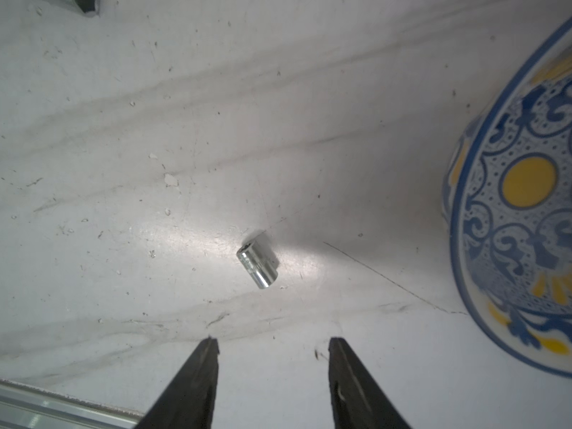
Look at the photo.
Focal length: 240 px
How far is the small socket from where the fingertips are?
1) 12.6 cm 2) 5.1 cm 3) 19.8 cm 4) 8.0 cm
2)
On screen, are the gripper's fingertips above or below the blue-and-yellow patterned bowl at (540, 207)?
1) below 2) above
1)
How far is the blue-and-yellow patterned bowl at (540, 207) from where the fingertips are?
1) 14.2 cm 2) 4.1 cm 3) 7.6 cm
1)
